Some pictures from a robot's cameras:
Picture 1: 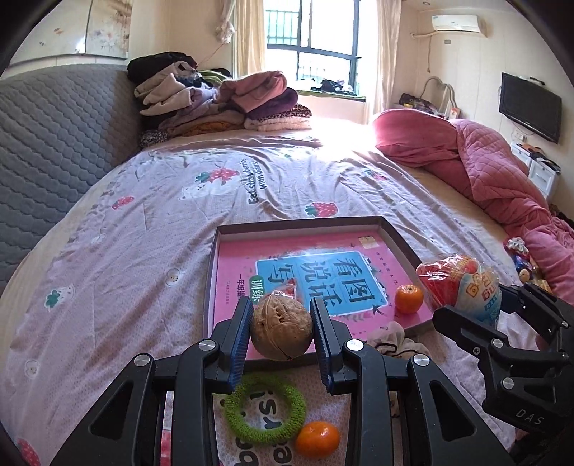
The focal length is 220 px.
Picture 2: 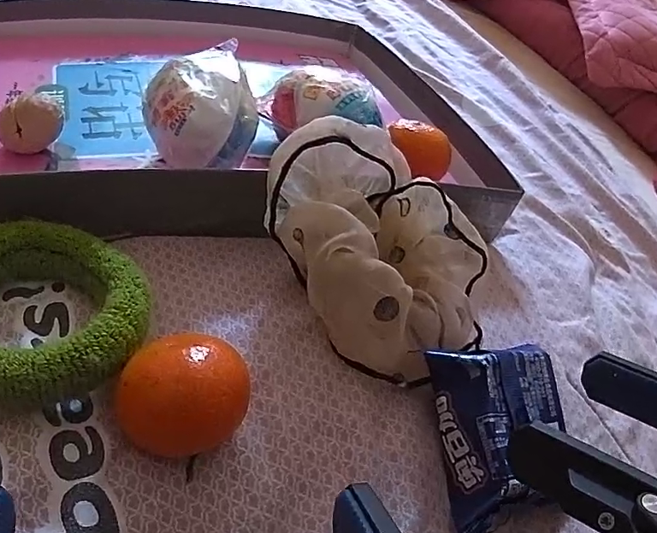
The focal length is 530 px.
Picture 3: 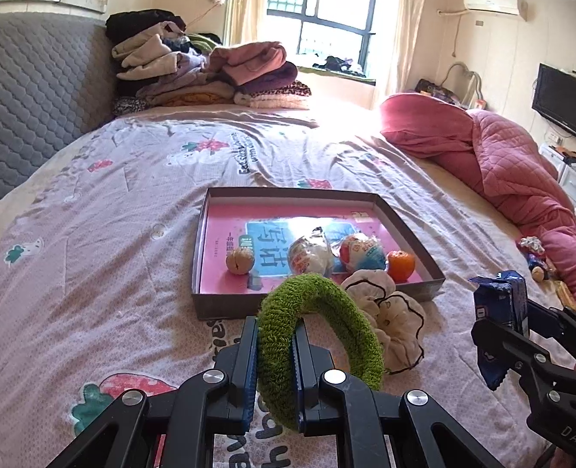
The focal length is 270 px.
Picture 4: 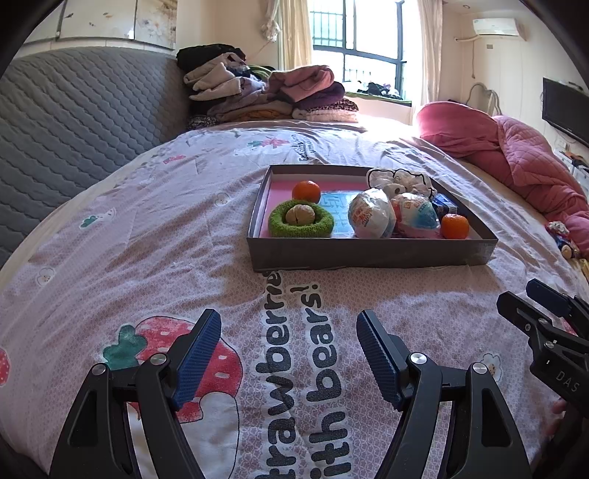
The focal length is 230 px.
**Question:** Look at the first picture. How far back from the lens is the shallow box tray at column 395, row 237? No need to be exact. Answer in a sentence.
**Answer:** The camera sees the shallow box tray at column 395, row 237 at a depth of 35 centimeters.

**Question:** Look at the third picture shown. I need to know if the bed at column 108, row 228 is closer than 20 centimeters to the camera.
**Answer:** No.

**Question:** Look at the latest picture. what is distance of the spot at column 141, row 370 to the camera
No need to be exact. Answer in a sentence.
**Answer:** The image puts the spot at column 141, row 370 at a depth of 6 centimeters.

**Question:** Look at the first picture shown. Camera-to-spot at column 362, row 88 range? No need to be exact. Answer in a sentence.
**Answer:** The estimated depth of the spot at column 362, row 88 from the camera is 251 centimeters.

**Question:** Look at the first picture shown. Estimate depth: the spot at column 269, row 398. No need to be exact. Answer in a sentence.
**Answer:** Along the camera's viewing axis, the spot at column 269, row 398 is 18 centimeters out.

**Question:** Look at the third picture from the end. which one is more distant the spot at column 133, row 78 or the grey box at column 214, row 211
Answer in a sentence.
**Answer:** Between the spot at column 133, row 78 and the grey box at column 214, row 211, the object deeper in the scene is the spot at column 133, row 78.

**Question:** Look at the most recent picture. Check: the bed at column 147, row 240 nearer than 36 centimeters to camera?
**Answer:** Yes.

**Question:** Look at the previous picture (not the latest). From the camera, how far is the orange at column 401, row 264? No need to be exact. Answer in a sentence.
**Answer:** The camera depth at the orange at column 401, row 264 is 31 centimeters.

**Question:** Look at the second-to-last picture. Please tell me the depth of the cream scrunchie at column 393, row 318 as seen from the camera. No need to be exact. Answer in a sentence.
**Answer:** The range from the camera to the cream scrunchie at column 393, row 318 is 24 centimeters.

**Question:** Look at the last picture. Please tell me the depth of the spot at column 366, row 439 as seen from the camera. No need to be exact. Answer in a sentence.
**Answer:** The image puts the spot at column 366, row 439 at a depth of 9 centimeters.

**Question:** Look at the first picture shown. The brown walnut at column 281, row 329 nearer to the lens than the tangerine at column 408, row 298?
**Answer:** Yes.

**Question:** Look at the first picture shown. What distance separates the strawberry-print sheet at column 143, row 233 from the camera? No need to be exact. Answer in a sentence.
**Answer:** The range from the camera to the strawberry-print sheet at column 143, row 233 is 36 centimeters.

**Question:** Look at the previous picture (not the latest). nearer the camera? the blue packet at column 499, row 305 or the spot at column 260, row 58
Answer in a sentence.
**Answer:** Comparing the blue packet at column 499, row 305 with the spot at column 260, row 58, the nearer to the camera is the blue packet at column 499, row 305.

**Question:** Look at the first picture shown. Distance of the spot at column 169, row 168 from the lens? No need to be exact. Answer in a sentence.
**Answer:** The estimated depth of the spot at column 169, row 168 from the camera is 59 centimeters.

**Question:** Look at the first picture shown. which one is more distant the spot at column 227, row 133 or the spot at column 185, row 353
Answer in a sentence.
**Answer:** Of the spot at column 227, row 133 and the spot at column 185, row 353, the more distant from the viewpoint is the spot at column 227, row 133.

